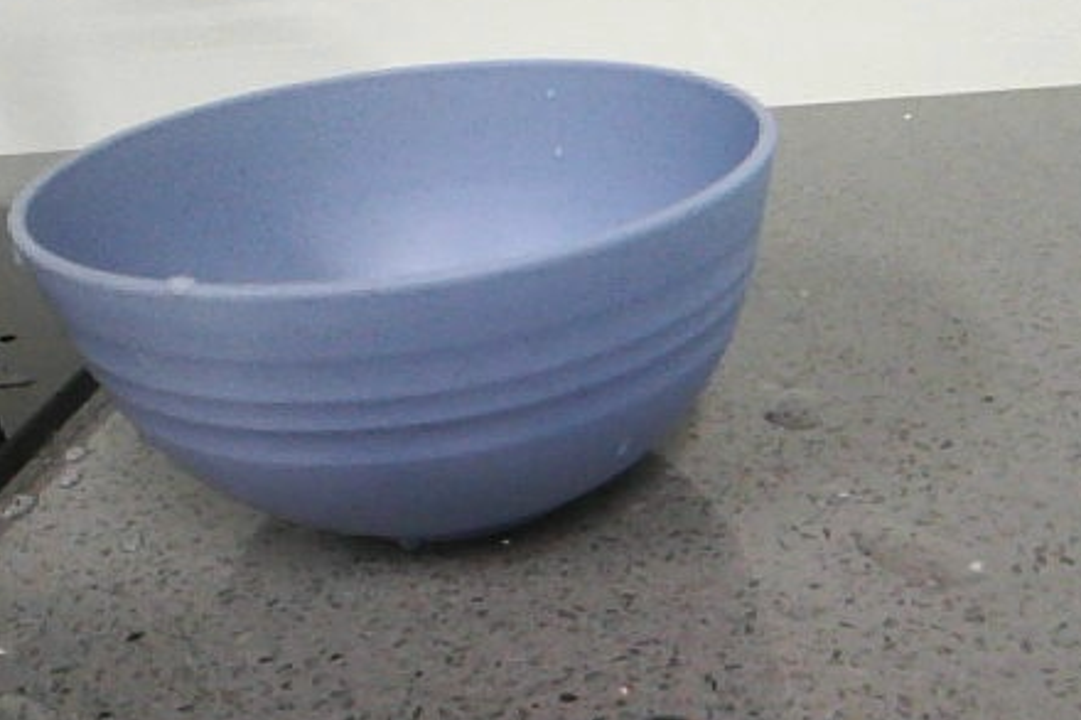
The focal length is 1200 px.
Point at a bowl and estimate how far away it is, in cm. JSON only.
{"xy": [401, 293], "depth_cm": 18.1}
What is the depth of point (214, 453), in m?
0.202
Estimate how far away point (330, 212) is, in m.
0.309
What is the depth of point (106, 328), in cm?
18.7
